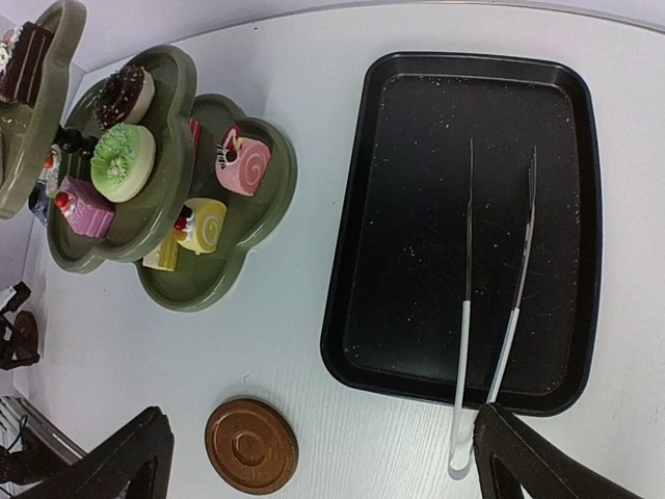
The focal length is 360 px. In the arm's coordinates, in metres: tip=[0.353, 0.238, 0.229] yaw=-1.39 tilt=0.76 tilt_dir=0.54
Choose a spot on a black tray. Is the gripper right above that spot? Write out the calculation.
Black tray: pixel (393, 314)
Spot straight below the gripper: (406, 363)
Error right in the picture ≈ -0.010 m
Error up in the picture ≈ 0.046 m
Picture right, in the arm's axes = (cos(yaw), sin(yaw)) = (cos(-1.39), sin(-1.39)) = (0.180, -0.984)
Picture up, in the arm's axes = (-sin(yaw), cos(yaw)) = (0.984, 0.180)
Move = error right × picture right + error up × picture up = -0.010 × (0.180, -0.984) + 0.046 × (0.984, 0.180) = (0.043, 0.018) m
New position = tip + move = (0.353, 0.238) + (0.043, 0.018) = (0.396, 0.256) m
Length of the move = √(0.043² + 0.018²) = 0.047 m
Lined up (within 0.02 m)? 0.047 ≥ 0.02, so no
